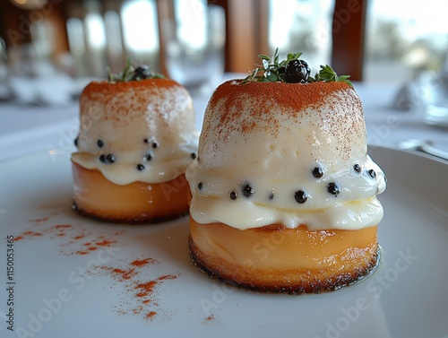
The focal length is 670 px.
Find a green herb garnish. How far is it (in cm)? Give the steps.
Location: (291, 71)
Endpoints: (251, 71), (349, 76)
Apparent size = √((349 - 251)² + (76 - 71)²) = 98 px
Actual size ≈ 3.5 cm
Depth = focal length · actual size / apparent size = 670 · 3.5 / 98 = 23.9 cm
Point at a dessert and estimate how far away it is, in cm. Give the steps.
Location: (285, 182)
Endpoints: (287, 291), (288, 55)
Apparent size = √((288 - 287)² + (291 - 55)²) = 236 px
Actual size ≈ 7.9 cm
Depth = focal length · actual size / apparent size = 670 · 7.9 / 236 = 22.4 cm
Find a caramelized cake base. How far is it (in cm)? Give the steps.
Location: (284, 256)
Endpoints: (191, 253), (377, 260)
Apparent size = √((377 - 191)² + (260 - 253)²) = 186 px
Actual size ≈ 6.2 cm
Depth = focal length · actual size / apparent size = 670 · 6.2 / 186 = 22.3 cm
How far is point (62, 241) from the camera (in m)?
0.260
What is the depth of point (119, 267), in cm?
24.0
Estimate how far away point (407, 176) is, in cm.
29.2
